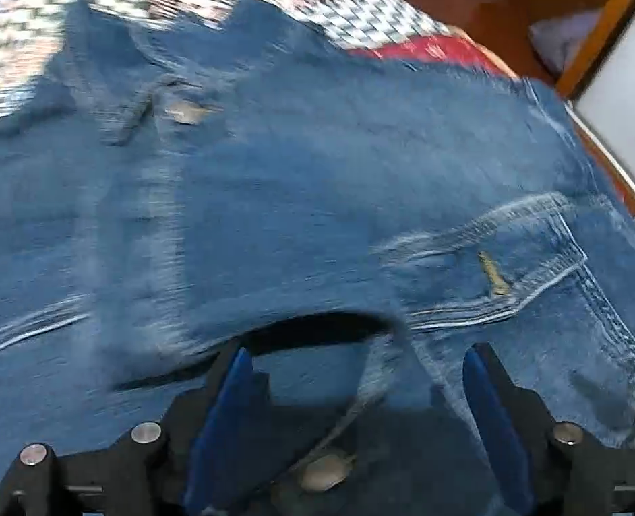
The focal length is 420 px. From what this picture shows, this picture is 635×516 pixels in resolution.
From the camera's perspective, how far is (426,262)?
207mm

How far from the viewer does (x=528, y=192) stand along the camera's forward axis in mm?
236

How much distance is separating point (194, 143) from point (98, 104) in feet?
0.22

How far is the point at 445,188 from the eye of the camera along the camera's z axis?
233 mm

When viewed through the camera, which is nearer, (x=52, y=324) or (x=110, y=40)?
(x=52, y=324)

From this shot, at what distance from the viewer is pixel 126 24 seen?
0.762 ft

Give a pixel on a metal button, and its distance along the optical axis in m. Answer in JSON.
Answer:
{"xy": [325, 474], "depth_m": 0.139}

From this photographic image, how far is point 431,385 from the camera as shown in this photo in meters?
0.17

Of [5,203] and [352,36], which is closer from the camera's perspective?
[5,203]

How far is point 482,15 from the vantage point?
145.7cm

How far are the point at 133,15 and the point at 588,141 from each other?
3.914 feet

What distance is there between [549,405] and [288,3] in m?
0.43

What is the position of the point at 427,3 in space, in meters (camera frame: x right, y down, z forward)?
(0.431, -1.048, 1.428)

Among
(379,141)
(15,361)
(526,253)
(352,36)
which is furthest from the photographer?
(352,36)

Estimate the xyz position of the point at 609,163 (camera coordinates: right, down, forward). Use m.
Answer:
(0.837, -0.274, 0.956)

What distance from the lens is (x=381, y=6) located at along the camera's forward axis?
389 millimetres

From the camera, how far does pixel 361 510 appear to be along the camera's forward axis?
0.13 m

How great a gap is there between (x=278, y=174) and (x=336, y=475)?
15.5cm
